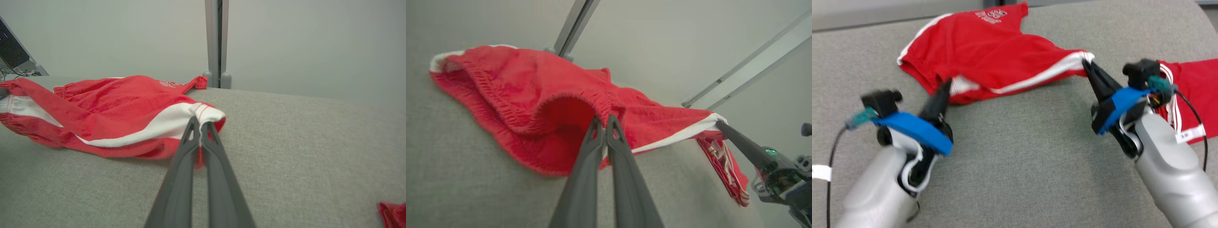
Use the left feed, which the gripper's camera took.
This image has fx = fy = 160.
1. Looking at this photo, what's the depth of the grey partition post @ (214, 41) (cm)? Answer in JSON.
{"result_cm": 50.3}
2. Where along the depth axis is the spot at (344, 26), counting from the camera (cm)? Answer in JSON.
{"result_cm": 37.3}
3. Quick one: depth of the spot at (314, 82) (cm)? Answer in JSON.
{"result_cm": 49.0}
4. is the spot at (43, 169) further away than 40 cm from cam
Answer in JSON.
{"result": false}
